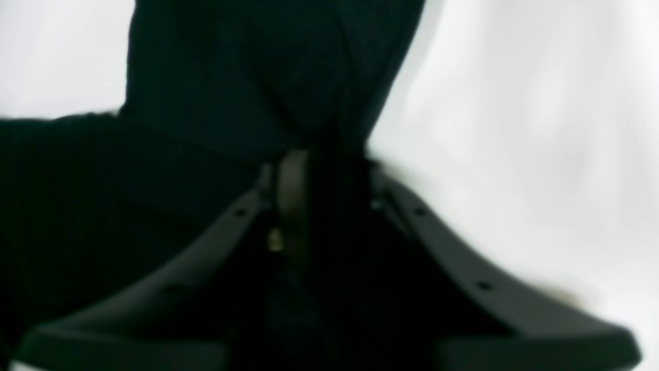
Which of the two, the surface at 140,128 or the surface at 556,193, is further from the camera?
The surface at 140,128.
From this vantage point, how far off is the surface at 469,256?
7 cm.
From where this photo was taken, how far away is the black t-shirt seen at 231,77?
15 cm.
